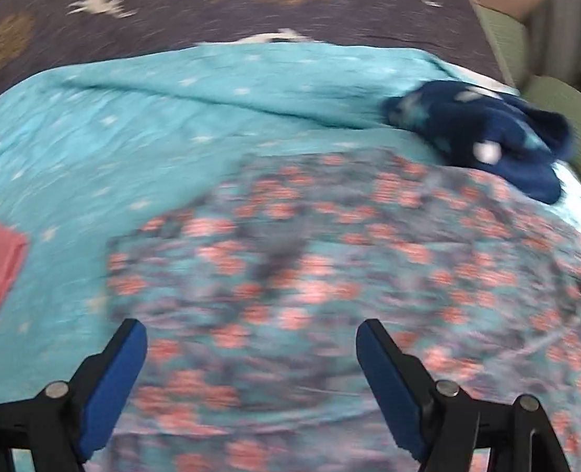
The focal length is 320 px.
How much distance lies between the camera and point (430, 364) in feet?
0.613

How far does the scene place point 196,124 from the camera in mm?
533

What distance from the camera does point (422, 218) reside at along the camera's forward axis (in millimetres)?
293

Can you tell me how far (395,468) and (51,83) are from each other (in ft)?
2.997

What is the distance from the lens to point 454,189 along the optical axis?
32.0 cm

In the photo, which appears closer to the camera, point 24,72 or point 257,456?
point 257,456

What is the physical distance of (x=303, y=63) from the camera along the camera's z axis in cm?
61.1

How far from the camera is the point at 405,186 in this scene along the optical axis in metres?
0.323

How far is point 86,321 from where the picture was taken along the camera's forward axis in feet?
0.664

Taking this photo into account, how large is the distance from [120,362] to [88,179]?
1.209ft

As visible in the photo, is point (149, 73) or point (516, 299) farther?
point (149, 73)

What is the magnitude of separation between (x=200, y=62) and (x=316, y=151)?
15.47 inches

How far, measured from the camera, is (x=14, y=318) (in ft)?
0.740

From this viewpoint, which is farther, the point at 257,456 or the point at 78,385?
the point at 257,456

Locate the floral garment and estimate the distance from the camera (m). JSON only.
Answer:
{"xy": [343, 318], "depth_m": 0.213}

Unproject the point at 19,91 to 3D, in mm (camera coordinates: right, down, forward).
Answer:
(-683, -389, 548)

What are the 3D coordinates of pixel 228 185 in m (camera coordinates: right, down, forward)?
(-0.057, -0.047, 0.295)

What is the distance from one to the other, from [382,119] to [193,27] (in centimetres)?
51.3
